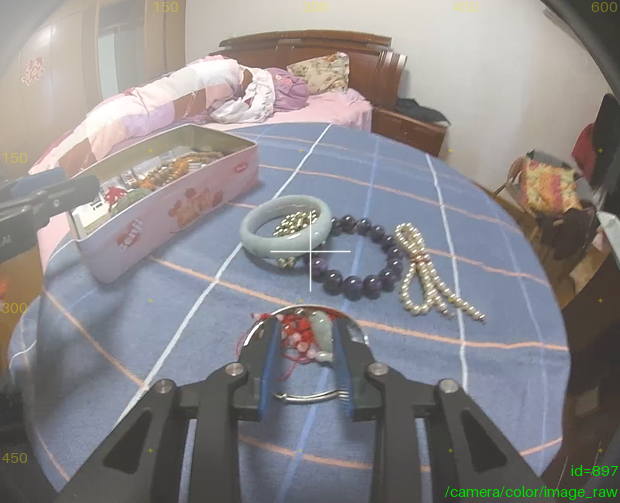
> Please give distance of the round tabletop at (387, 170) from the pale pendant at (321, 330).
Approximately 0.251 metres.
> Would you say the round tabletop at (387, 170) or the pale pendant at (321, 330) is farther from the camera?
The round tabletop.
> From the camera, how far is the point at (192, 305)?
Approximately 0.146 metres.
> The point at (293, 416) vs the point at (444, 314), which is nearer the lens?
The point at (293, 416).
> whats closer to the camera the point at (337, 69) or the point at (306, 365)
The point at (306, 365).
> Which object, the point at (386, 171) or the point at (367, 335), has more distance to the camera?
The point at (386, 171).
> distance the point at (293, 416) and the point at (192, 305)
Approximately 0.095 metres.
